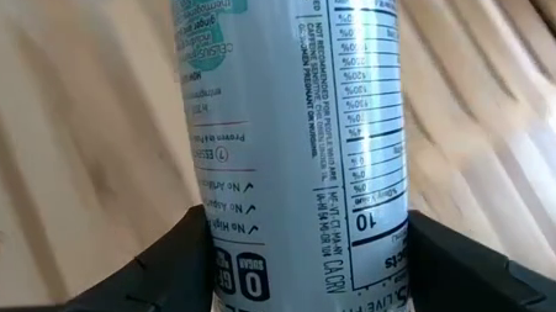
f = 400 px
Depth comparison of pixel [535, 45] and pixel [189, 69]: the farther is pixel [535, 45].
Comparing how far pixel [226, 100] and pixel [404, 80] are from the camera, the nearer is pixel [226, 100].
In the depth comparison of pixel [61, 207] and pixel [539, 156], the closer one is pixel [61, 207].
The distance between the lens and pixel [236, 258] is 0.084 metres.
The distance of pixel [226, 100] from pixel [539, 156] is about 0.409 metres.
